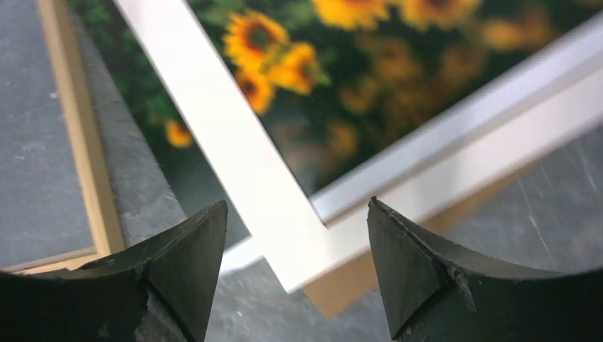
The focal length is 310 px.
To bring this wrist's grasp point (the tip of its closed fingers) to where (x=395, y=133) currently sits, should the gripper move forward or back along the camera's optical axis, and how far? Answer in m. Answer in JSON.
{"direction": "forward", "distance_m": 0.042}

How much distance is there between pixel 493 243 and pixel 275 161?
0.477ft

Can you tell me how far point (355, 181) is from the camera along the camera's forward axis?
0.20 metres

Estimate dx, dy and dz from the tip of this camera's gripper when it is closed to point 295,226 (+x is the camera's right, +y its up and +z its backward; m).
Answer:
(-0.002, -0.022, -0.066)

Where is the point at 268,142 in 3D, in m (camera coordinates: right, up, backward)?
(-0.022, 0.021, -0.218)

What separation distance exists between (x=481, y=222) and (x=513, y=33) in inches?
4.28

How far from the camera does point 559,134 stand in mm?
166

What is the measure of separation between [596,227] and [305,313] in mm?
180

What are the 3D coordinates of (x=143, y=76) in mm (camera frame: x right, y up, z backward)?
(-127, 77, -248)

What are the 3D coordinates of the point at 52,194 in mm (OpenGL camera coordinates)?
(-235, -22, -290)

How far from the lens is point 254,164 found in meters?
0.22

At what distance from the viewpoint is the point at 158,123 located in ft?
0.81

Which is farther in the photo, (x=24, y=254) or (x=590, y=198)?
(x=24, y=254)

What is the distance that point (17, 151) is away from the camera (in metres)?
0.30

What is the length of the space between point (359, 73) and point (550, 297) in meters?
0.17

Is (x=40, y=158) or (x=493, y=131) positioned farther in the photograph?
(x=40, y=158)

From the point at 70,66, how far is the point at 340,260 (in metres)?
0.27

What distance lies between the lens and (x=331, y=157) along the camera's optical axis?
20.5 cm

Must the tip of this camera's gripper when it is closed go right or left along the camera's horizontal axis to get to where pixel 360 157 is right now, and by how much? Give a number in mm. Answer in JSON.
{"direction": "right", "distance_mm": 41}

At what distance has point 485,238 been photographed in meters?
0.18

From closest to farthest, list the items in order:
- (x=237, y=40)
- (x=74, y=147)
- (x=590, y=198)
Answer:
(x=590, y=198) → (x=237, y=40) → (x=74, y=147)

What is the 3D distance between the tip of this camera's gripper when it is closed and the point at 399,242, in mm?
61

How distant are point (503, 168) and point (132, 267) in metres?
0.19

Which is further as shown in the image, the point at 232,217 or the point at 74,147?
the point at 74,147

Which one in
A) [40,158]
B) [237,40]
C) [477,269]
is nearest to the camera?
[477,269]

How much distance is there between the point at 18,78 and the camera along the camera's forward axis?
0.30 m

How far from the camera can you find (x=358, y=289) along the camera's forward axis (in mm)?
205
